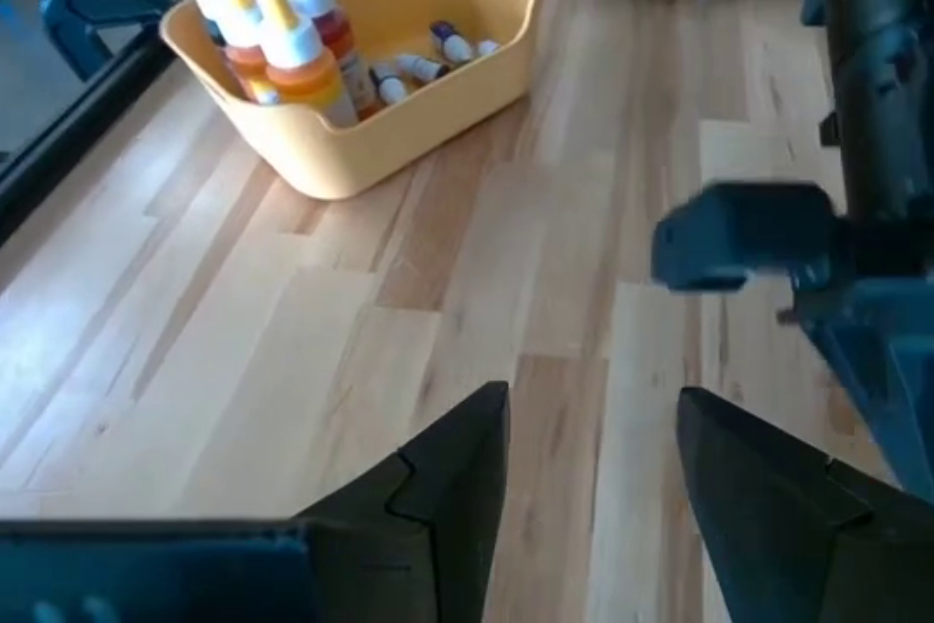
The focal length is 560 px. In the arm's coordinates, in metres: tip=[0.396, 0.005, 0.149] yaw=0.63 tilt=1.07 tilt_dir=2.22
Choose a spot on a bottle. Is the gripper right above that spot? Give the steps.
Bottle: pixel (301, 70)
Spot straight below the gripper: (593, 601)
Gap right in the picture ≈ -0.139 m
Gap up in the picture ≈ 0.219 m
Picture right, in the arm's axes = (cos(yaw), sin(yaw)) = (cos(0.63), sin(0.63)) = (0.808, 0.589)
Picture up, in the arm's axes = (-sin(yaw), cos(yaw)) = (-0.589, 0.808)
Move = gap right × picture right + gap up × picture up = -0.139 × (0.808, 0.589) + 0.219 × (-0.589, 0.808) = (-0.241, 0.095) m
Target = tip + move = (0.396, 0.005) + (-0.241, 0.095) = (0.155, 0.100) m
Distance to move = √((-0.241)² + 0.095²) = 0.259 m
Lined up (within 0.02 m)? 0.259 ≥ 0.02, so no
